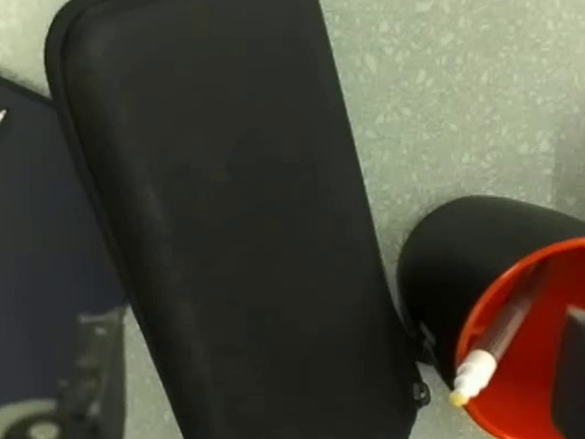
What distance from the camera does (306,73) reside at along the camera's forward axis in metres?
0.298

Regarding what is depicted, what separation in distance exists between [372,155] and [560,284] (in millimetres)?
99

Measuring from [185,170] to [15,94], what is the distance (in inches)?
3.17

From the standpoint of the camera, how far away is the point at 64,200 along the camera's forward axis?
33.2 cm

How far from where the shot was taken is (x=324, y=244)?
31.7 centimetres

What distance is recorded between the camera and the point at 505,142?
0.384 m

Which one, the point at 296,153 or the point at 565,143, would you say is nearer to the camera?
the point at 296,153

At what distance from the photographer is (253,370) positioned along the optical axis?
0.320 meters

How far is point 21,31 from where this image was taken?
0.318 m

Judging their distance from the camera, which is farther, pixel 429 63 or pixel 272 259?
pixel 429 63

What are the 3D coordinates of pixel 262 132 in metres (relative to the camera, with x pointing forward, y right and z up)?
(0.296, -0.011, 0.031)

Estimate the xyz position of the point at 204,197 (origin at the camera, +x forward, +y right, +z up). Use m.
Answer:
(0.293, -0.032, 0.008)

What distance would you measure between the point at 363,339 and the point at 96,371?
0.216 meters

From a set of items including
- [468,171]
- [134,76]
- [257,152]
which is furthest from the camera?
[468,171]

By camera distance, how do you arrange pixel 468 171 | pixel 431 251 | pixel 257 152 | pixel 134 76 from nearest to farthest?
pixel 134 76, pixel 257 152, pixel 431 251, pixel 468 171

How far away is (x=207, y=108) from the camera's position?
0.286 m

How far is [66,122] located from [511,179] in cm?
20.8

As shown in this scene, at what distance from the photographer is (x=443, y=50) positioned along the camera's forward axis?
14.32 inches

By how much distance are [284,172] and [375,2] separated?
0.094 m

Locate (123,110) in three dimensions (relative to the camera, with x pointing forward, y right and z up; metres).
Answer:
(0.275, -0.058, 0.037)

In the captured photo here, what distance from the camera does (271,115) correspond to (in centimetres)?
29.6

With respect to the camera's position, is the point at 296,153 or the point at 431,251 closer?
the point at 296,153

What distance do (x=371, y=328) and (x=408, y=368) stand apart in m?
0.036
